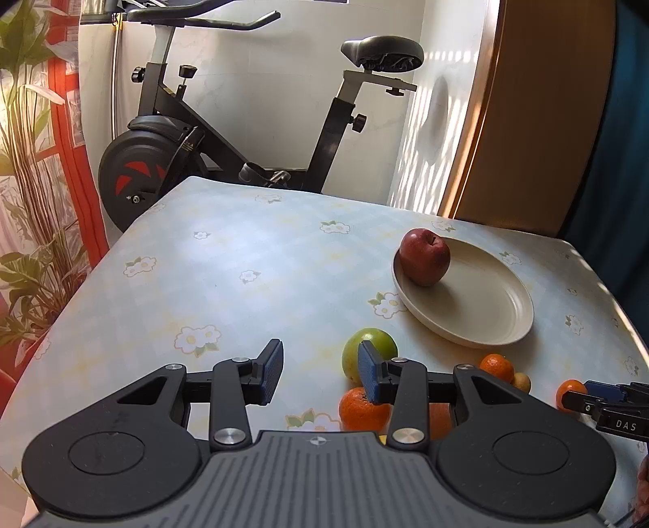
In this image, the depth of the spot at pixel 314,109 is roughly 0.981 metres.
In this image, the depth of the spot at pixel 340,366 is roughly 0.265 metres.
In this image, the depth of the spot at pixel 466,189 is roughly 0.533 metres.
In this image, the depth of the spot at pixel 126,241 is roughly 0.370 metres.
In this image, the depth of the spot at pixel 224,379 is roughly 0.087 metres.
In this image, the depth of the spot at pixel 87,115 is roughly 0.756 metres.
